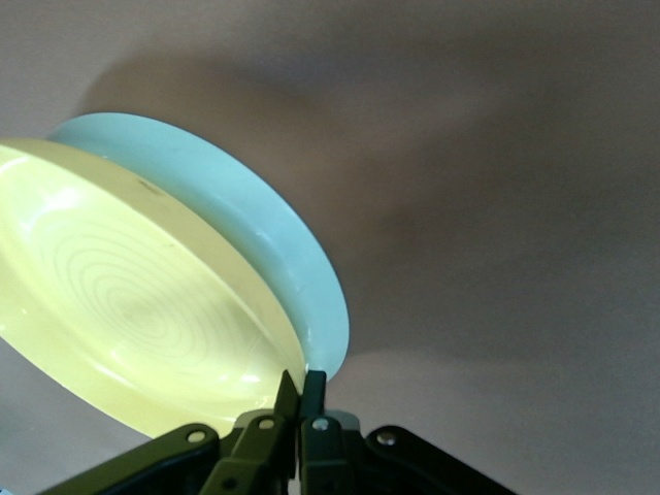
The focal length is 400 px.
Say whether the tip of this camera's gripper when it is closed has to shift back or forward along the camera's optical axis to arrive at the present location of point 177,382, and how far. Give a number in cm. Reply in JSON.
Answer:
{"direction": "forward", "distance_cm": 4.1}

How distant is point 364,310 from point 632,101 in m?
0.12

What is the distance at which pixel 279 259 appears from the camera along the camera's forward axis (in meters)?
0.15

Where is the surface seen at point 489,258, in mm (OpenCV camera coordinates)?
(55, 3, 139)

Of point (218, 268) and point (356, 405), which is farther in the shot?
point (356, 405)

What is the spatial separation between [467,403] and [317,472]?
12.0 centimetres

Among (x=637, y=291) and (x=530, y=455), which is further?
(x=530, y=455)

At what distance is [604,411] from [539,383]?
28 millimetres

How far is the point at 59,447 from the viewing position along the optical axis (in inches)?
19.83

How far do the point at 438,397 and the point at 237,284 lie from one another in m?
0.12

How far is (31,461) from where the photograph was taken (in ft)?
2.00

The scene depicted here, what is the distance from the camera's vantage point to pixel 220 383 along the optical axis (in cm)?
19.4

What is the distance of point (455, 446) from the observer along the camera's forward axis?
20.8 cm

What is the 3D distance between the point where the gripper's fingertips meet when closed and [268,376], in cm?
2.1

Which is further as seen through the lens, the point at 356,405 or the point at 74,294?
the point at 356,405

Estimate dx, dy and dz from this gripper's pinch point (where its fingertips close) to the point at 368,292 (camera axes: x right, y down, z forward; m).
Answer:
(0.026, -0.042, 0.004)

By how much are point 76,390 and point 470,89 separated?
8.93 inches

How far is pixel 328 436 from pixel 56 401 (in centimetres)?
42.3

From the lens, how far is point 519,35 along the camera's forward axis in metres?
0.10

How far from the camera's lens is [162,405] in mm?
211

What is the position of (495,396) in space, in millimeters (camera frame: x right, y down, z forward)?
(73, 66, 178)

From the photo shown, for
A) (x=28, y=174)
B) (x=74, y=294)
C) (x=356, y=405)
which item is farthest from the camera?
(x=356, y=405)

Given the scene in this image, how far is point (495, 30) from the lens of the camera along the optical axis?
101mm

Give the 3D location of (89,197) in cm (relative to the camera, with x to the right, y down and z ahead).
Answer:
(-8.8, -1.9, 14.3)

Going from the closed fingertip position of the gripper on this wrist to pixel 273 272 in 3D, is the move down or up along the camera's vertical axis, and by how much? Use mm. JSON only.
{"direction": "up", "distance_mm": 51}

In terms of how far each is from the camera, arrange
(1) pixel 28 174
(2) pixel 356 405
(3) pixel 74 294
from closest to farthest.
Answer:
(1) pixel 28 174, (3) pixel 74 294, (2) pixel 356 405

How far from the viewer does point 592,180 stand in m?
0.11
